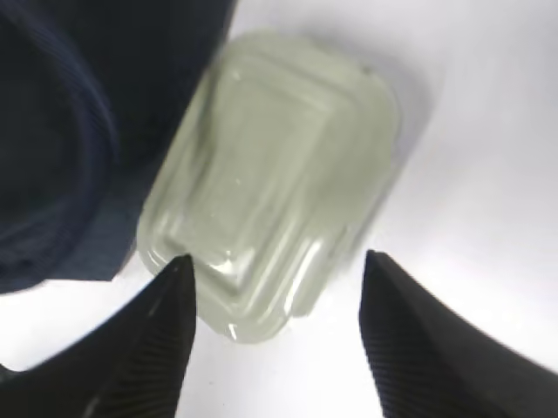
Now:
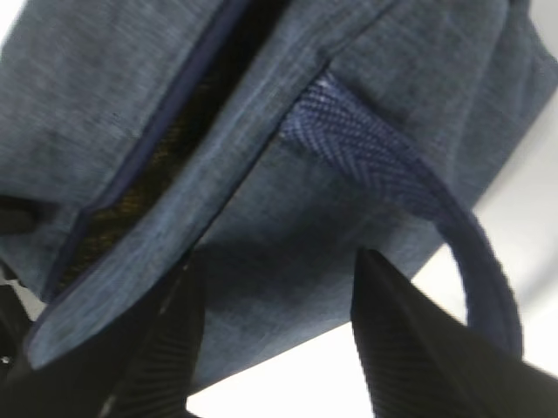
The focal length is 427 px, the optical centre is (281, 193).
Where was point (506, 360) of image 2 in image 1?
on the gripper
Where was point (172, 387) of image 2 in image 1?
on the gripper
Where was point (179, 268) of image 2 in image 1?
on the gripper
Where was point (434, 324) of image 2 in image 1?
on the gripper
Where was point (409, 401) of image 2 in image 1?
on the gripper
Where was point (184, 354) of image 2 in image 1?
on the gripper
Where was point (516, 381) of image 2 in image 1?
on the gripper
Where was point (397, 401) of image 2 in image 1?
on the gripper
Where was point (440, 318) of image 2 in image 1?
on the gripper
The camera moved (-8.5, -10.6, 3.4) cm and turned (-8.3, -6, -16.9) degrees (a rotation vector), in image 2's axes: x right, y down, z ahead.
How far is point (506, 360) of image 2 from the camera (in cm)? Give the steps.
Same point in image 1: it moves with the camera, so can't triangulate
Depth by eye ≈ 7.0 cm
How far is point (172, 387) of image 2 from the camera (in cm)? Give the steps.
Same point in image 1: it moves with the camera, so can't triangulate
Depth by eye ≈ 9.0 cm
